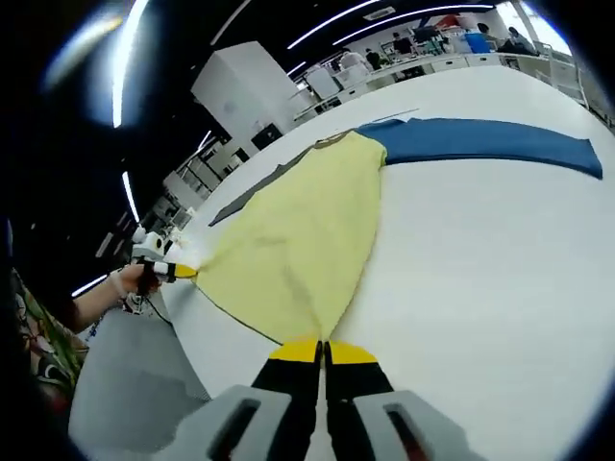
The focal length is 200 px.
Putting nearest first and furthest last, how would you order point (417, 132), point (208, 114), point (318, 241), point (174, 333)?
point (318, 241)
point (417, 132)
point (174, 333)
point (208, 114)

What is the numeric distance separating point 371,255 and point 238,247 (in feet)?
0.721

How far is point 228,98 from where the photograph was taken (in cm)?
219.7

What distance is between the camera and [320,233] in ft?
0.636

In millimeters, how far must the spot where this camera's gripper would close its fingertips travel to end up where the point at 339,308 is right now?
13

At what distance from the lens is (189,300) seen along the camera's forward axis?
33.5cm

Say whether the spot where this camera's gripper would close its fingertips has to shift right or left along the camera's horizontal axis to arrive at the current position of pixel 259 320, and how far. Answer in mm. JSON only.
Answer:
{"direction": "left", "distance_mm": 67}

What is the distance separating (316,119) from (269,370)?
1129mm

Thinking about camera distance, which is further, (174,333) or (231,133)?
(231,133)

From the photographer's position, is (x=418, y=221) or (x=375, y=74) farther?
(x=375, y=74)

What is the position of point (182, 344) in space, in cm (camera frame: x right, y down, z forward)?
(-22.5, 16.4, 24.8)

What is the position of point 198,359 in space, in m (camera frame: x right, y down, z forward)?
(-0.156, 0.149, 0.198)

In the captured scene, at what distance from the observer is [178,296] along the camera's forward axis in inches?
15.93

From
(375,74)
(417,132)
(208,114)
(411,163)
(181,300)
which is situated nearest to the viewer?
(411,163)

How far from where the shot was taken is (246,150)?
2.947 m

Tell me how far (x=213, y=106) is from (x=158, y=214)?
3.847 metres

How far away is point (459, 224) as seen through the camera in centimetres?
12.6

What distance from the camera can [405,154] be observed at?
8.77 inches

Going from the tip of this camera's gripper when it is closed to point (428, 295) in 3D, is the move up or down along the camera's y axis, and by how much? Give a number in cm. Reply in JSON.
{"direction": "up", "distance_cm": 2.4}

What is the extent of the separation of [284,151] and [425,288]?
2.492ft

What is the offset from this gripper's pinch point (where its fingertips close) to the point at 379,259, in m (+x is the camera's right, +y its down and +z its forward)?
(0.035, -0.044, 0.025)

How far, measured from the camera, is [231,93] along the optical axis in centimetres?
211.5

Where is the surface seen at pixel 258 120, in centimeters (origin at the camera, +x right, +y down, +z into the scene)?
(-85.3, -176.6, 239.9)

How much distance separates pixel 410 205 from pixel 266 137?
110.65 inches

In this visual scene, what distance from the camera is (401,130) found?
282 millimetres

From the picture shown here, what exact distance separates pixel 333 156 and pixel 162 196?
6303 mm

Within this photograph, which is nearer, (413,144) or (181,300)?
(413,144)
